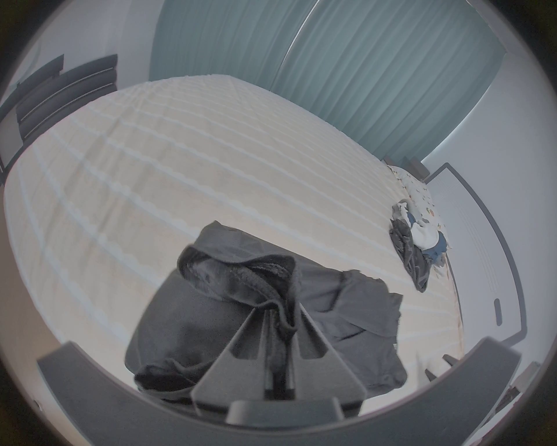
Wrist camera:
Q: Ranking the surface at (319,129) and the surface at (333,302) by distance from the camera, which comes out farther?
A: surface at (319,129)
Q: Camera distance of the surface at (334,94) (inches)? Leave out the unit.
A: 40.5
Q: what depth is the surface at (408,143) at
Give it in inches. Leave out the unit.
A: 44.9
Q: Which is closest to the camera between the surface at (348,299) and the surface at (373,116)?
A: surface at (348,299)
